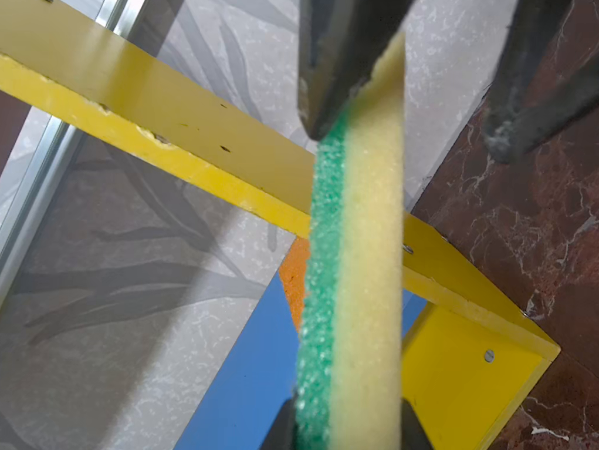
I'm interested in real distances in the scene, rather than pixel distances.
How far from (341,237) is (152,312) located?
52.1 cm

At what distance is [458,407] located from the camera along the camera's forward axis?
329mm

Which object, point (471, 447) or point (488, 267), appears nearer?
point (471, 447)

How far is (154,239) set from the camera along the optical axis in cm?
51.7

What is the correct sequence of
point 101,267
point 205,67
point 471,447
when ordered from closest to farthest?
point 471,447 < point 205,67 < point 101,267

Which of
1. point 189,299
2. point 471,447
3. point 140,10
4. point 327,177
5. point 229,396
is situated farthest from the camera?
point 189,299

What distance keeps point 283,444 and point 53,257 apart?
0.507 m

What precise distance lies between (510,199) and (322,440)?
1.194 feet

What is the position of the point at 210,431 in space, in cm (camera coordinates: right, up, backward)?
(-8.5, -19.2, -42.6)

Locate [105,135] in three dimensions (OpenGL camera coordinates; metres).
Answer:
(-0.077, 0.034, -0.168)

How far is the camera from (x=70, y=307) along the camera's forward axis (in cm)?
53.2

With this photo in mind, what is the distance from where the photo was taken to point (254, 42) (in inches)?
17.51

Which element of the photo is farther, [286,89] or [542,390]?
[286,89]

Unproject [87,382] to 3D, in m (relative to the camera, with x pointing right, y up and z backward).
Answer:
(-0.275, -0.191, -0.578)

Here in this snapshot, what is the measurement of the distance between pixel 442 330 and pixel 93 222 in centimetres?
40.6

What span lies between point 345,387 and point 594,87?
9.4 cm

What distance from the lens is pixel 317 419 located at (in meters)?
0.077

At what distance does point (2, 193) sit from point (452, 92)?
537 mm

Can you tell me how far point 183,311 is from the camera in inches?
22.18

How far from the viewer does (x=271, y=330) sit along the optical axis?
390 millimetres

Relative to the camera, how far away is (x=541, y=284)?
31.1 cm

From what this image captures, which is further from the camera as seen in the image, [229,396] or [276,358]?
[229,396]

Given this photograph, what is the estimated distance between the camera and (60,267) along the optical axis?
1.670 ft
